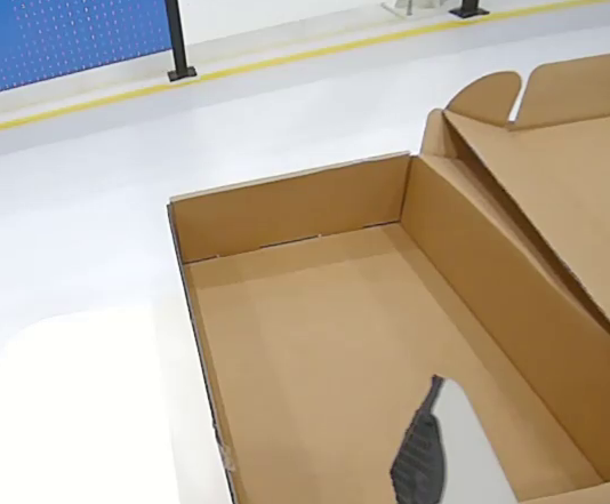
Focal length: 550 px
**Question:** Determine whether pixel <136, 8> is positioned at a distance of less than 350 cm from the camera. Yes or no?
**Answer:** Yes.

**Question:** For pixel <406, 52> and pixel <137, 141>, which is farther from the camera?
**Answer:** Pixel <406, 52>.

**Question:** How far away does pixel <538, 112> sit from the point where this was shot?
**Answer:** 57 cm.

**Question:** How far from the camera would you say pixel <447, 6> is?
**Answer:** 326 cm.

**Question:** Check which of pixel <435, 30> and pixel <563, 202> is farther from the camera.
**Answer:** Pixel <435, 30>.

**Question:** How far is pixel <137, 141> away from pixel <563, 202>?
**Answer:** 212 cm.

